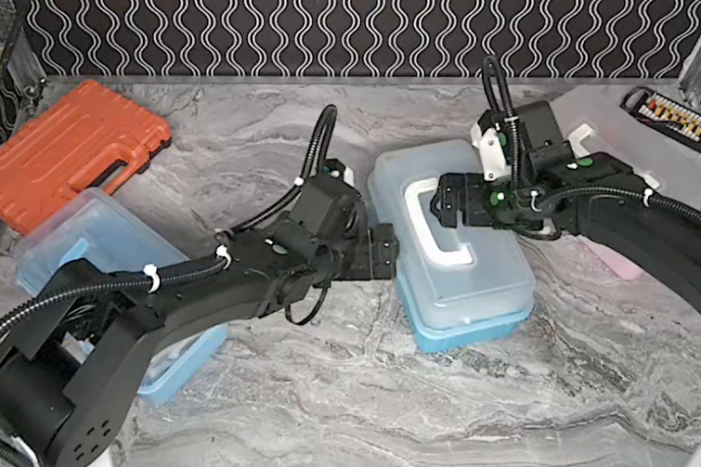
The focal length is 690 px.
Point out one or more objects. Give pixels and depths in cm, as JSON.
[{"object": "black bit set case", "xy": [661, 112], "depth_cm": 115.6}]
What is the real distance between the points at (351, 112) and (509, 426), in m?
0.560
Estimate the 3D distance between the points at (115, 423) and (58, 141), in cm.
66.3
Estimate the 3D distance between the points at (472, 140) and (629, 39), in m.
0.503
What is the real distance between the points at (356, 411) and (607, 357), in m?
0.339
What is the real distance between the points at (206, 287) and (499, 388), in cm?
48.4
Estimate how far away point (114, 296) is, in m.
0.516
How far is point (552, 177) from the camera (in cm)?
67.9
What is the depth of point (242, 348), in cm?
92.5
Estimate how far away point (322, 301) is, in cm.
81.7
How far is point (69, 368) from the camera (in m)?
0.504
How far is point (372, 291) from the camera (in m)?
0.973
